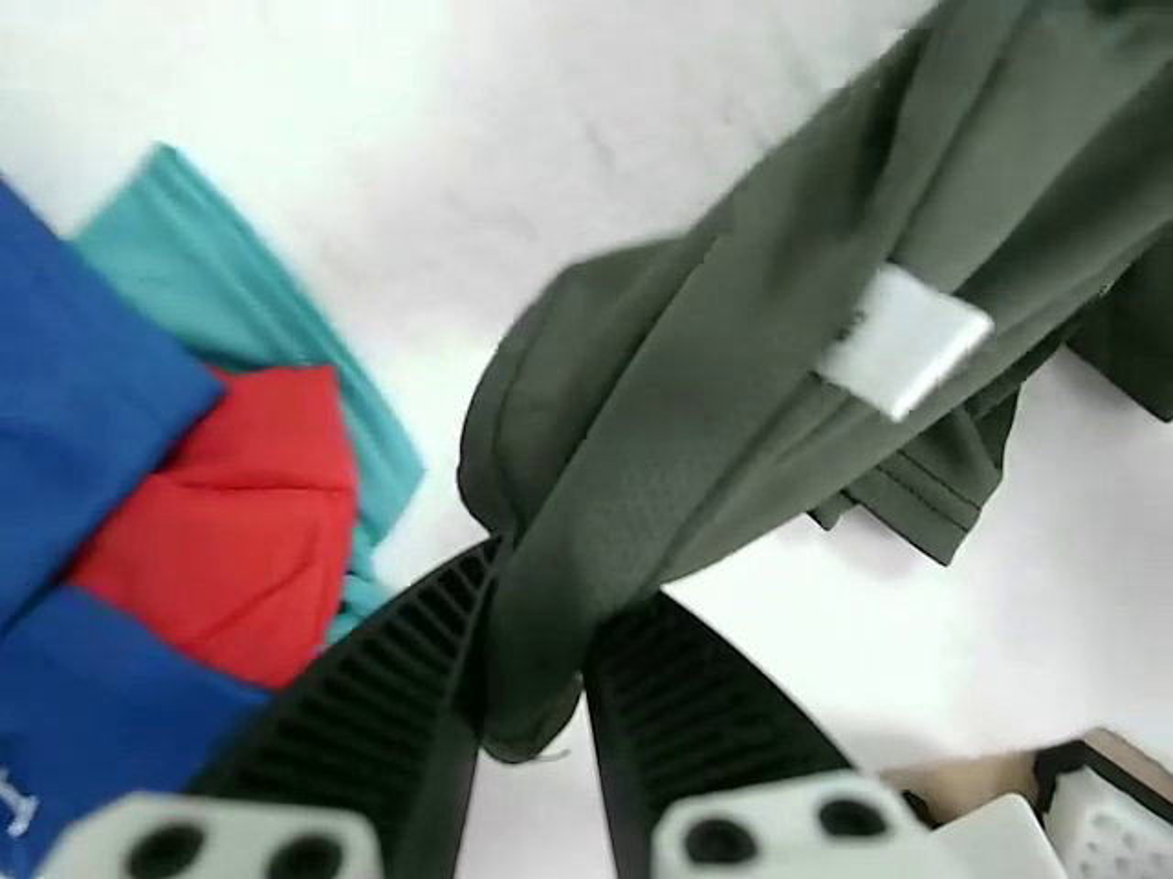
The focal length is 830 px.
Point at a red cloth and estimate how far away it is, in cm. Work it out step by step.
Pixel: (226, 553)
Edge pixels: (171, 646), (337, 386)
Size in the image = sqrt((337 - 171)^2 + (646 - 386)^2) = 308 px
True size ≈ 8.1 cm
Depth = focal length * true size / size in the image = 830 * 8.1 / 308 = 21.8 cm
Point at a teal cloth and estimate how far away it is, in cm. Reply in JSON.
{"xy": [169, 242], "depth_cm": 23.8}
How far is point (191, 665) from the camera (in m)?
0.218
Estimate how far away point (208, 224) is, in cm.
23.6
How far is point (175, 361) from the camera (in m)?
0.223
